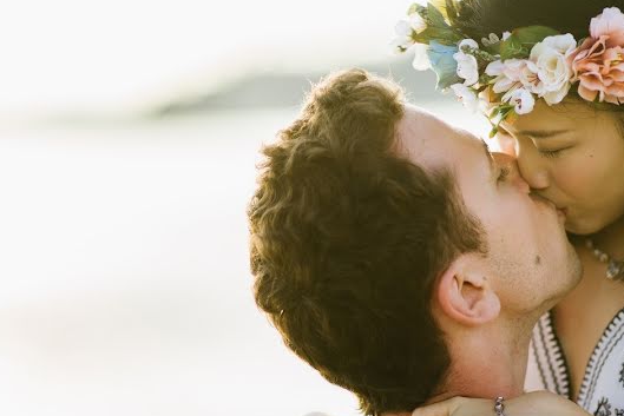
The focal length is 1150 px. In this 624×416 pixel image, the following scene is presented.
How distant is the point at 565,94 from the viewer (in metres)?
2.77

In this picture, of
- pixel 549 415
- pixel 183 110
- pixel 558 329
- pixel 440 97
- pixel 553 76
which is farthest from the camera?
pixel 183 110

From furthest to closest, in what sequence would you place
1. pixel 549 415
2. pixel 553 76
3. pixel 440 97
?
pixel 440 97 > pixel 553 76 > pixel 549 415

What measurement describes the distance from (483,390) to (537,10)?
974mm

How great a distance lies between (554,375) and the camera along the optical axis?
3.19 m

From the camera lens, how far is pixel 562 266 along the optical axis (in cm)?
265

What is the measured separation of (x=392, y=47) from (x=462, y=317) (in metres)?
0.98

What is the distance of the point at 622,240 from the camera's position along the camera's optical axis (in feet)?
10.3

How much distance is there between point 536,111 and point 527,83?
0.11 meters

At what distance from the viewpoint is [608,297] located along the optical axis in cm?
308

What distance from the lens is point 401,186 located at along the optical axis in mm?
2334

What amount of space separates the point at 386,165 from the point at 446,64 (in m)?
0.70

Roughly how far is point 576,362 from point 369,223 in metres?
1.09

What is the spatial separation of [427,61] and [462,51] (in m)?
0.14

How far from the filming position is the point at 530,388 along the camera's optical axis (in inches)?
130

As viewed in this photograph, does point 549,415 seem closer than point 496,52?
Yes

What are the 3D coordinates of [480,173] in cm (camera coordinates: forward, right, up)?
(248, 36, 7)

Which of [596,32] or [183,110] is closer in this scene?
[596,32]

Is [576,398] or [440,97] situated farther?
[440,97]

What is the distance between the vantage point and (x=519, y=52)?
2.79 metres

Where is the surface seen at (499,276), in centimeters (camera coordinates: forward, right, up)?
(245, 40, -15)

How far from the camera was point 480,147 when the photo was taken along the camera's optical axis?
2545 mm

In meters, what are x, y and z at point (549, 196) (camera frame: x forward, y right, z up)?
(2.82, 0.58, 0.03)
